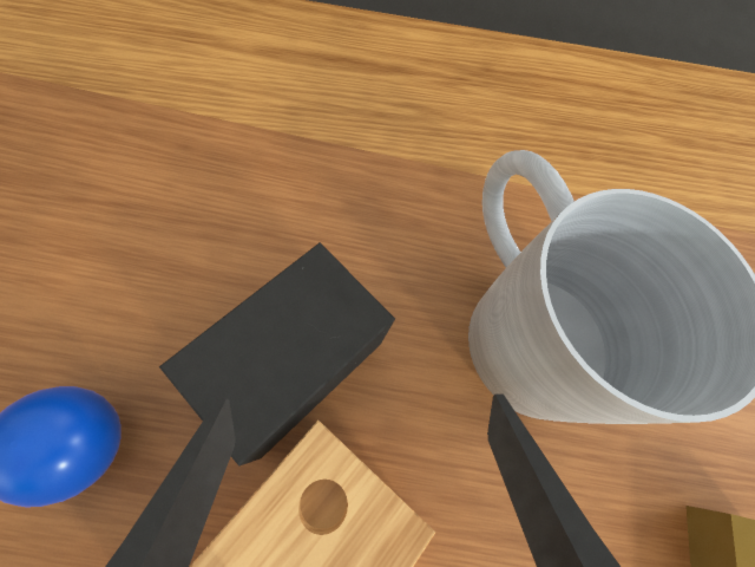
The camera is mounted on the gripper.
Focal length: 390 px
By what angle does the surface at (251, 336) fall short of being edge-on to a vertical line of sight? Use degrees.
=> 90
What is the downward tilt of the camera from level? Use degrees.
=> 68
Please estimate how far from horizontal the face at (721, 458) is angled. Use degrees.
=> 0
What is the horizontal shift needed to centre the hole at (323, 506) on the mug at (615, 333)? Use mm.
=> 122
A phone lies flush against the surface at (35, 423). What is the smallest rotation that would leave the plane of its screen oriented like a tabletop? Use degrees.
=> 23
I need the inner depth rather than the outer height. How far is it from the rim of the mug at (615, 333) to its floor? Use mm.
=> 75
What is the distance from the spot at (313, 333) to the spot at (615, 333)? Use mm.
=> 149
